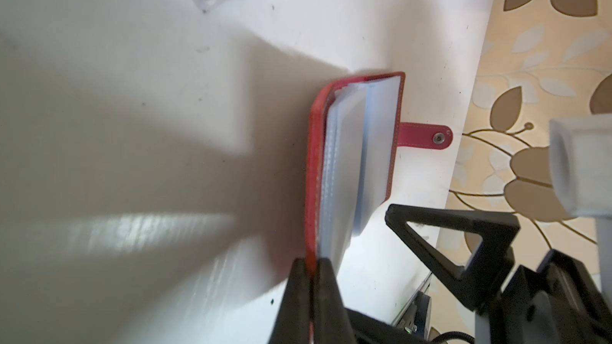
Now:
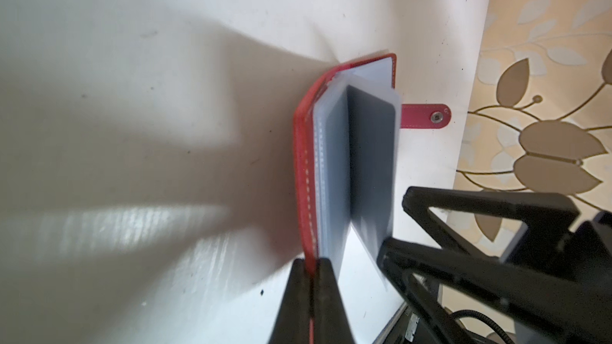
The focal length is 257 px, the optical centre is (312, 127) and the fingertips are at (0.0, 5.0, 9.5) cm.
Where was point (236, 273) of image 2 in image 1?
[240, 283]
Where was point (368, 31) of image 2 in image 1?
[382, 52]
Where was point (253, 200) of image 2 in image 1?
[263, 210]
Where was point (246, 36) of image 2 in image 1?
[281, 52]
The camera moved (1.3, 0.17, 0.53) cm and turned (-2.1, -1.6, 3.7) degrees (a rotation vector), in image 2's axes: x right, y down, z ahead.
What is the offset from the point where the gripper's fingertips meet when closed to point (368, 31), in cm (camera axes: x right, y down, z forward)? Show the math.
Match in image 1: (382, 52)
Lens distortion: small
Corrected for the turn = (382, 52) rotated by (2.1, 1.6, -3.7) degrees = (385, 36)
Shift in x = 385 - 368 = 17 px
Pixels from centre = 385 - 312 = 73 px
Depth = (focal length · move right - pixels from centre · move ahead) / shift = (257 · 1.3 - 73 · 0.53) / 17 = (334.1 - 38.69) / 17 = 295.41 / 17 = 17.4 cm
Right of the camera ≈ 3.8 cm
Down from the camera ≈ -6.1 cm
From the fingertips = (right, down, depth) - fingertips = (3.8, -6.1, 17.4) - (0.0, 5.0, 9.5) = (3.8, -11.1, 7.9) cm
Between the fingers? no
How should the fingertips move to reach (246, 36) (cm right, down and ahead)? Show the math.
Match in image 1: (281, 52)
Lens distortion: small
Corrected for the turn = (281, 52) rotated by (2.1, 1.6, -3.7) degrees = (283, 44)
Shift in x = 283 - 246 = 37 px
Pixels from centre = 283 - 312 = -29 px
Depth = (focal length · move right - pixels from centre · move ahead) / shift = (257 · 1.3 - (-29) · 0.53) / 37 = (334.1 - (-15.37)) / 37 = 349.47 / 37 = 9.4 cm
Right of the camera ≈ -2.4 cm
Down from the camera ≈ -3.1 cm
From the fingertips = (right, down, depth) - fingertips = (-2.4, -3.1, 9.4) - (0.0, 5.0, 9.5) = (-2.4, -8.1, -0.1) cm
Between the fingers? no
